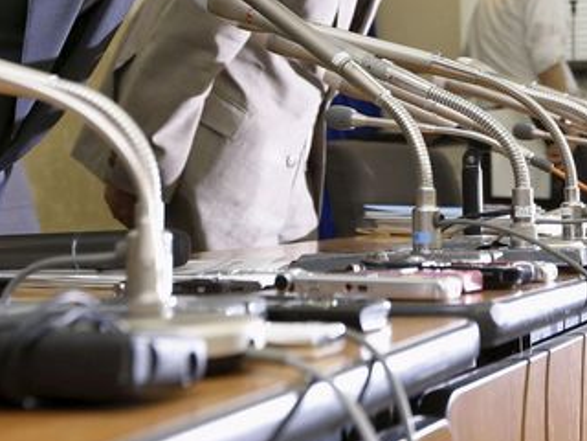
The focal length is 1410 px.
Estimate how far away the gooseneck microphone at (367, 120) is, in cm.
164.1
